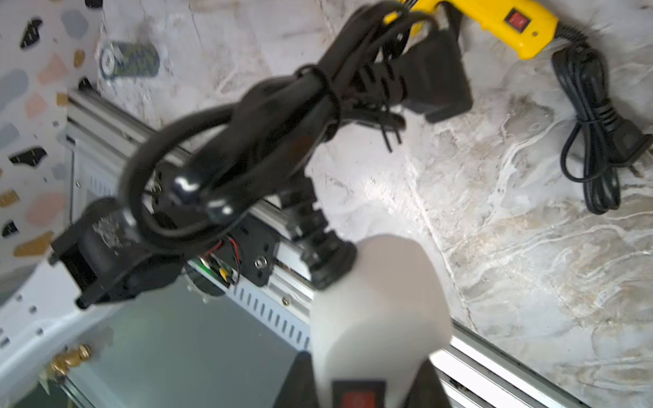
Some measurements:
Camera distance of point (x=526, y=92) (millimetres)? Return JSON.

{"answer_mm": 256}

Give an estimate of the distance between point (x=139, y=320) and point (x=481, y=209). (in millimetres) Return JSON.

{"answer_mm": 550}

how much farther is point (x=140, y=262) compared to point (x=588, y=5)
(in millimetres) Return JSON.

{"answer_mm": 104}

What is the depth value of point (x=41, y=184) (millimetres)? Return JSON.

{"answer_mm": 615}

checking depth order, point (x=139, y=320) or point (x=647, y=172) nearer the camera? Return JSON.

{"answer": "point (x=647, y=172)"}

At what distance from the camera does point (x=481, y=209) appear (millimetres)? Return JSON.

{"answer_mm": 296}

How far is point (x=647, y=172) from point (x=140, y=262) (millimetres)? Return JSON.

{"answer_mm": 396}

